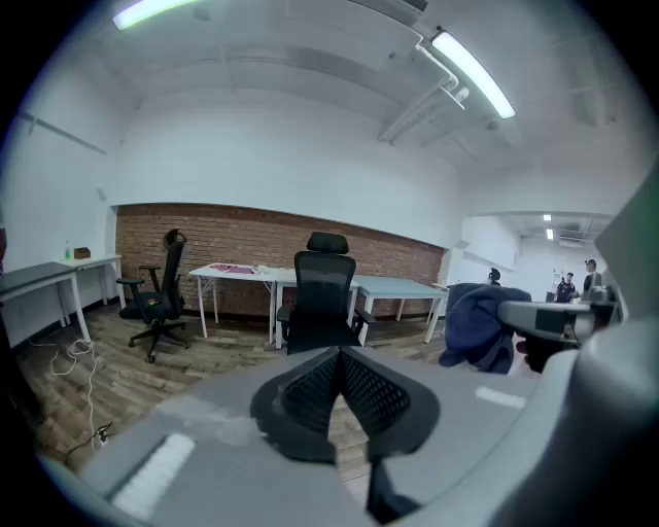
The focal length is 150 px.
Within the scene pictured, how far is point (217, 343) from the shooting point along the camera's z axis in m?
1.285

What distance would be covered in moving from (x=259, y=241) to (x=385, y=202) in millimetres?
1694

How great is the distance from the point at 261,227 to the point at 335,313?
1298mm

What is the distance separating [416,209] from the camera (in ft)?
6.890

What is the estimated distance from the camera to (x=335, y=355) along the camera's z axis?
0.315 ft

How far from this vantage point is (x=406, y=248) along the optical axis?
2325 mm

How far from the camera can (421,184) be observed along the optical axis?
205.2 centimetres

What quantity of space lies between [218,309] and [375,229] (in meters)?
2.307

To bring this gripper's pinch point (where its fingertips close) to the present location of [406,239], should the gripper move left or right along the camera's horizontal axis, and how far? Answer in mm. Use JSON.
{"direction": "right", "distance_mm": 1124}

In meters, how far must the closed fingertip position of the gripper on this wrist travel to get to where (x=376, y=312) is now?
2.441

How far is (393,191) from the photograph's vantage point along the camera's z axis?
1941 millimetres

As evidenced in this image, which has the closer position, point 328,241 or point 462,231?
point 328,241

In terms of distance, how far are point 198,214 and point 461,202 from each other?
4151mm

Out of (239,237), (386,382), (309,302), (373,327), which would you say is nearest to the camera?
(386,382)

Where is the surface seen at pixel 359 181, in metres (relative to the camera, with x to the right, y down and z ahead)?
(0.320, -1.145, 1.783)

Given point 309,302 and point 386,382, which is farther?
point 309,302

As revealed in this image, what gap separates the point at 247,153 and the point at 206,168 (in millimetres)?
495

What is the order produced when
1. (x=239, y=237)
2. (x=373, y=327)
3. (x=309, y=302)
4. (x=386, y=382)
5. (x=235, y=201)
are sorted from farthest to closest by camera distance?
(x=373, y=327) → (x=239, y=237) → (x=235, y=201) → (x=309, y=302) → (x=386, y=382)

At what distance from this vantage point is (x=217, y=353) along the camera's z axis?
3.798 feet

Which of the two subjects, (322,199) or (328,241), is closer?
(328,241)

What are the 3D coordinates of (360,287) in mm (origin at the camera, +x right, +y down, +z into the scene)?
(262, 159, 1519)

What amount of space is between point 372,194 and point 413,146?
1225mm

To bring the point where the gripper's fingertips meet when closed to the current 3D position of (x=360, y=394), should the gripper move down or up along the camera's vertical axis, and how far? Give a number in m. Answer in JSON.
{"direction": "down", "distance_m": 0.023}

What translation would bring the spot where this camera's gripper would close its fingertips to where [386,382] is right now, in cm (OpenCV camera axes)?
(1.8, 0.1, -4.5)

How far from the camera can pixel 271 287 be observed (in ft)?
4.605

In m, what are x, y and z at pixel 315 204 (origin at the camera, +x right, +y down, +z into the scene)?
(-0.219, -0.782, 1.695)

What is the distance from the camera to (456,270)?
254.7cm
